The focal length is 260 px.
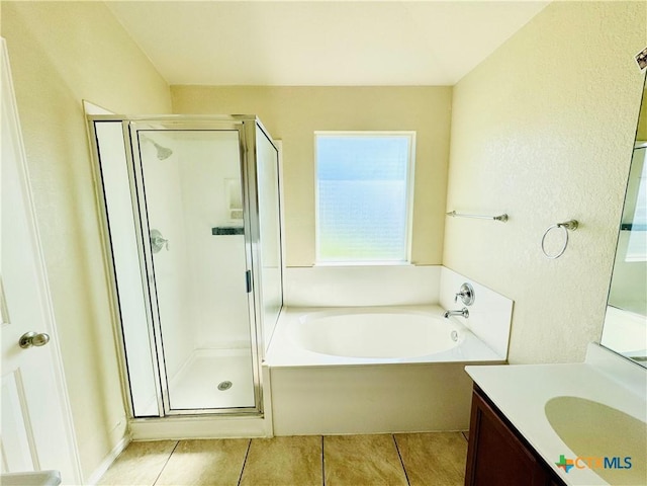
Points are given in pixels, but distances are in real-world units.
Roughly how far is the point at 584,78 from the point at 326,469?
2245mm

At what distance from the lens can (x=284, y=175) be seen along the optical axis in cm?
224

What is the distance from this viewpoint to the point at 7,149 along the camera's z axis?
95 cm

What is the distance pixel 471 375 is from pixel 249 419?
1355mm

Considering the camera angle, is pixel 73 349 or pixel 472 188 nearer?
pixel 73 349

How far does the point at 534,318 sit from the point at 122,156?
2459 mm

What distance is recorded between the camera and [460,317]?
2059 mm

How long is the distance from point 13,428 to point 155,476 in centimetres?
78

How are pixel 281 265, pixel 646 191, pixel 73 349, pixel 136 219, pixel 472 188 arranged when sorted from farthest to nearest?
1. pixel 281 265
2. pixel 472 188
3. pixel 136 219
4. pixel 73 349
5. pixel 646 191

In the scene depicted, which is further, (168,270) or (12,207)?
(168,270)

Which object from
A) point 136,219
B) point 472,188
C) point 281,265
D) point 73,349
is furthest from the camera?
point 281,265

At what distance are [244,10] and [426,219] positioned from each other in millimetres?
1976

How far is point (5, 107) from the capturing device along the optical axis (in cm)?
94

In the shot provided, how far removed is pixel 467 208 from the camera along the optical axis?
6.52 ft

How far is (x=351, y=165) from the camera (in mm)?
2301

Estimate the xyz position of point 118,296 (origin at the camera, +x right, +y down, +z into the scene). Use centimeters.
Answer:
(-120, 31, 152)

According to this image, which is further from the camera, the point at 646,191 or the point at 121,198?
the point at 121,198

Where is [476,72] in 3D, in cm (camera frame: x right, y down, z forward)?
(108, -120, 183)

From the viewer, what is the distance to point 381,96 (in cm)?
217

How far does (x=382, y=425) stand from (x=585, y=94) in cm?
201

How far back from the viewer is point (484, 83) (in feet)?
5.74

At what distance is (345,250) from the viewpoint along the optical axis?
96.0 inches

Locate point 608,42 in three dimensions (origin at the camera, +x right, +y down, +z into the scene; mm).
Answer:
(1083, -764, 986)
